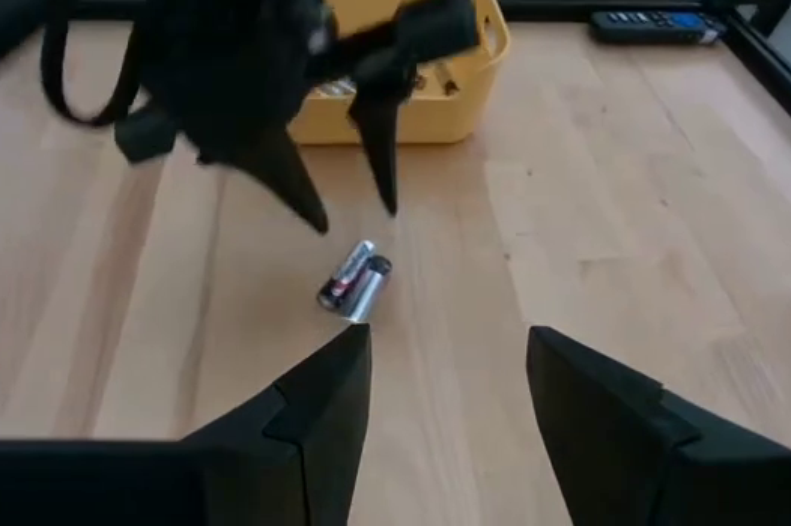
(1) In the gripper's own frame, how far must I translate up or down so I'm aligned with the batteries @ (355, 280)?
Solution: Down 6.1 centimetres.
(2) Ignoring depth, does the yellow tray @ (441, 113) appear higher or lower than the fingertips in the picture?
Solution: Higher.
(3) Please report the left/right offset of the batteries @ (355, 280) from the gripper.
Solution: Left 4.2 centimetres.
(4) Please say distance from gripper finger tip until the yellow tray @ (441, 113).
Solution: About 26.9 centimetres.
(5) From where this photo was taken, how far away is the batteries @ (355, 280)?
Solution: About 29.7 centimetres.
